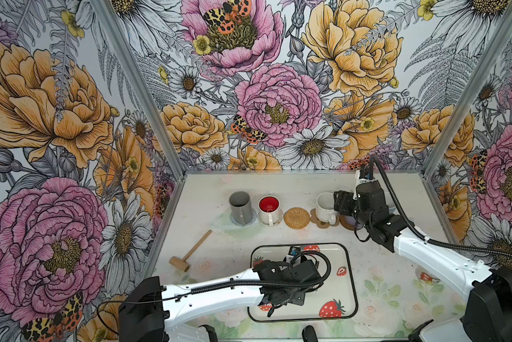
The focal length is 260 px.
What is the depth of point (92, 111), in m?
0.736
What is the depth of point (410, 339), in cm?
69.5
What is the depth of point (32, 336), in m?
0.561
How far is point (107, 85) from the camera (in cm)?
79.7
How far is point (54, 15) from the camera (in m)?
0.622
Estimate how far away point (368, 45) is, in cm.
87.0
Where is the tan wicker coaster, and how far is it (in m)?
(297, 218), 1.071 m
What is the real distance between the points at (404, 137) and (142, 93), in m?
1.066
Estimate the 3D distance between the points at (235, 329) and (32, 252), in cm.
53.8
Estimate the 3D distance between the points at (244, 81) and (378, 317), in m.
0.935
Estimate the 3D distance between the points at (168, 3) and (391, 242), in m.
0.923
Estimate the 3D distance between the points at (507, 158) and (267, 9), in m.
0.883
